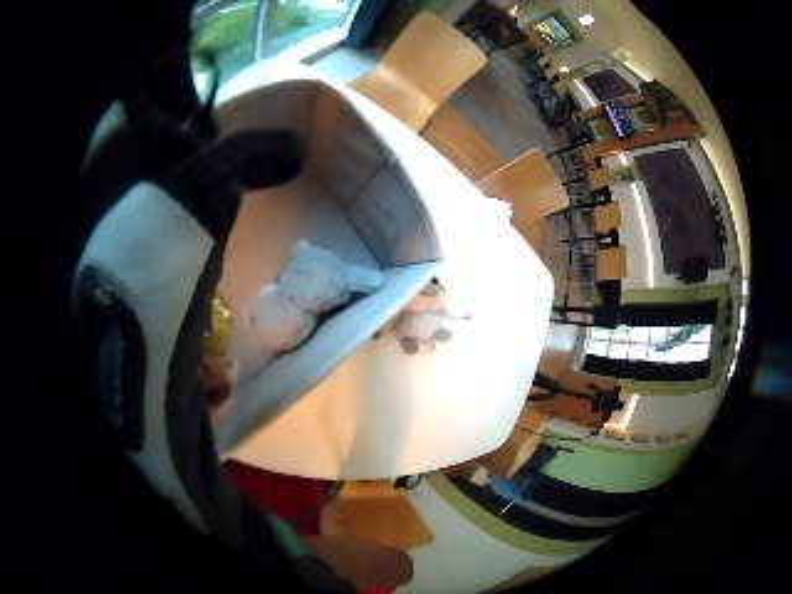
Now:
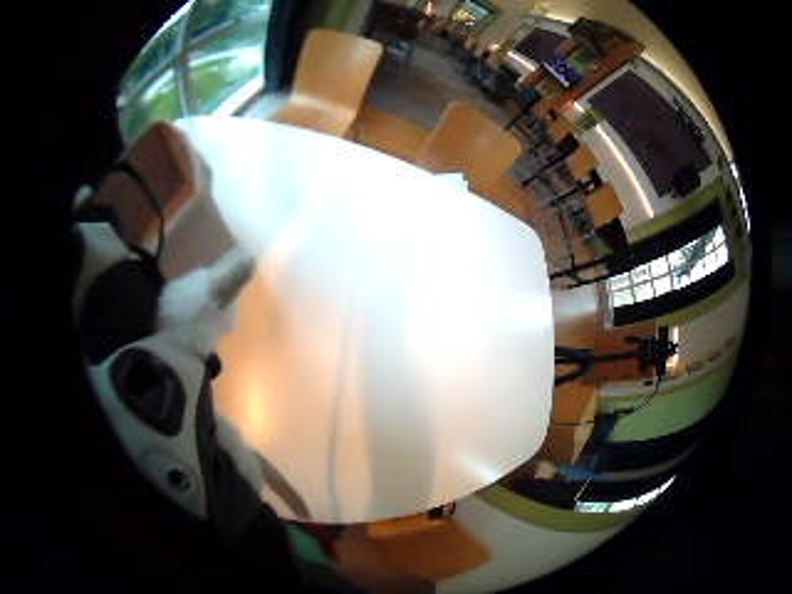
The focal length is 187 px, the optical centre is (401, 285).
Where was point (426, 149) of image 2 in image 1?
[490, 175]
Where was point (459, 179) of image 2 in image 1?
[505, 207]
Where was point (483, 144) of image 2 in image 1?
[538, 190]
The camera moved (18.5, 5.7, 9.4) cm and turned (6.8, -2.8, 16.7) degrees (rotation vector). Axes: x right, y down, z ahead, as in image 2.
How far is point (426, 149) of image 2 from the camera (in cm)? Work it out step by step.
Match in image 1: (490, 175)
Lens distortion: too large to triangulate
Depth: about 65.8 cm
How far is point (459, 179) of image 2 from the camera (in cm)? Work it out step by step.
Match in image 1: (505, 207)
Lens distortion: too large to triangulate
Depth: about 78.0 cm
